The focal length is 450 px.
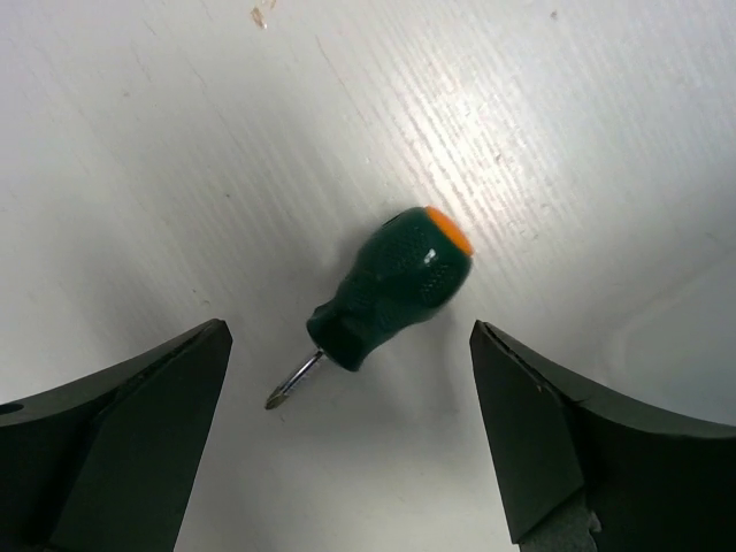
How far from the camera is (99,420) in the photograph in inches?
3.13

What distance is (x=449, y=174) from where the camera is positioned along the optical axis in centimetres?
16.2

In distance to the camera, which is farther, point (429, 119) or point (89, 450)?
point (429, 119)

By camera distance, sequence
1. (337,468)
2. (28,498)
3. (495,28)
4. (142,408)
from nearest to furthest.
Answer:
(28,498), (142,408), (495,28), (337,468)

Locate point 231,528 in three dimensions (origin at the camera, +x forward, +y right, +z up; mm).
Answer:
(192, -59, -105)

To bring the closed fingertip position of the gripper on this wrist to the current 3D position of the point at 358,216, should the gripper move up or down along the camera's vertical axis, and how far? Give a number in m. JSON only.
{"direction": "up", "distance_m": 0.041}

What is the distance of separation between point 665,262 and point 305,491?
168mm

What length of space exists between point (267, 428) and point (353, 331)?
67mm

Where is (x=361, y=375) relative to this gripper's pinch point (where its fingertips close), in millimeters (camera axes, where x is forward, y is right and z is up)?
(28, 4, -20)

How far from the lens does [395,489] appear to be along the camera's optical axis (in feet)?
0.610

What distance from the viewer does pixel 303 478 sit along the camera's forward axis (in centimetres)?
18.6

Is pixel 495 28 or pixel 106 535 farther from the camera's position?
pixel 495 28

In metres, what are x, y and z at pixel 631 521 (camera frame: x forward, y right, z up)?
(0.064, 0.038, -0.035)

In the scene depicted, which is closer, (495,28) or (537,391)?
(537,391)

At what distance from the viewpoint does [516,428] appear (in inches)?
4.24

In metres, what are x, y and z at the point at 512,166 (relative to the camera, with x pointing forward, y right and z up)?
(0.161, 0.052, 0.042)

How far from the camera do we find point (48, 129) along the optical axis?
0.163 metres

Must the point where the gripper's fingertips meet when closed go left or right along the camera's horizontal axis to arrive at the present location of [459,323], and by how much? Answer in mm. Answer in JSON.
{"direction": "right", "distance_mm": 41}

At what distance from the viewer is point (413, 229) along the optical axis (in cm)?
14.1

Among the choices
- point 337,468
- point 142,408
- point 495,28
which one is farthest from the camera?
point 337,468

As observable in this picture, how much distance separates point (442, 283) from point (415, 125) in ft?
0.193

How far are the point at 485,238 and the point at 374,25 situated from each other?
8.4 centimetres

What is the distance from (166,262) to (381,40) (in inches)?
4.43

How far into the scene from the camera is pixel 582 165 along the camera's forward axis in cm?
16.0

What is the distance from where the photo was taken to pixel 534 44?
15.3cm

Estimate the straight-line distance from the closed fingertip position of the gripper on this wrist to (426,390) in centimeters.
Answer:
4.8

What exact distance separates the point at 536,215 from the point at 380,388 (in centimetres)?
8.8
